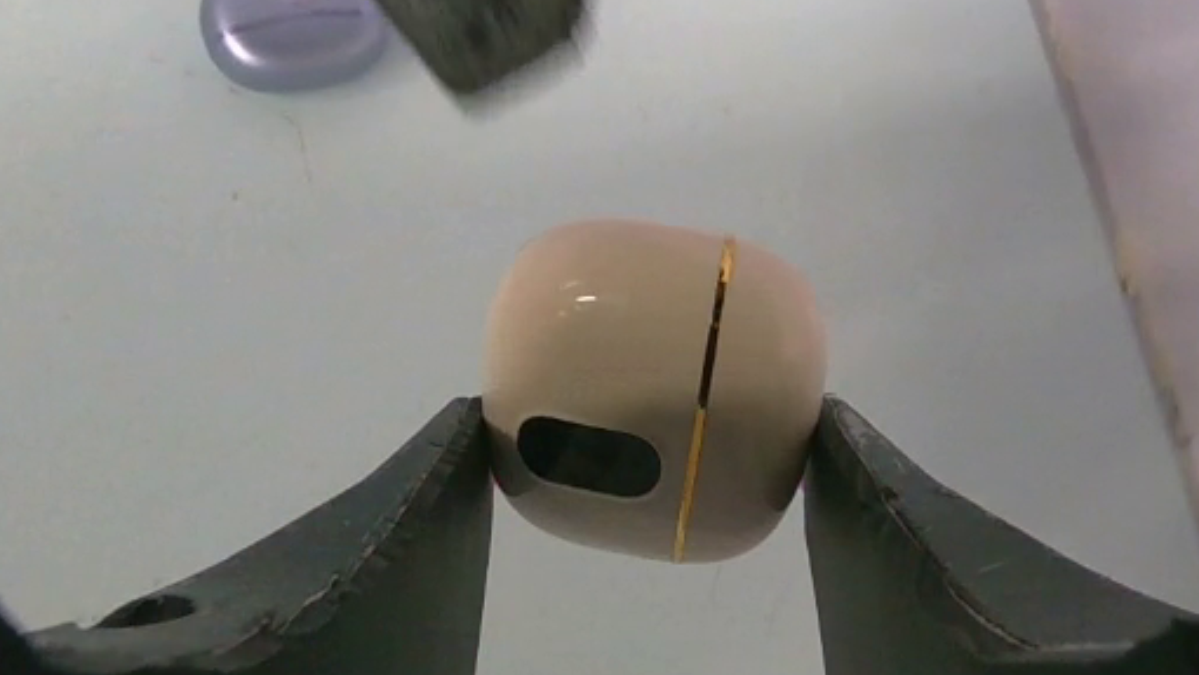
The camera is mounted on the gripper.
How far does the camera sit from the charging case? About 123mm
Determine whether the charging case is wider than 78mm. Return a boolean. False
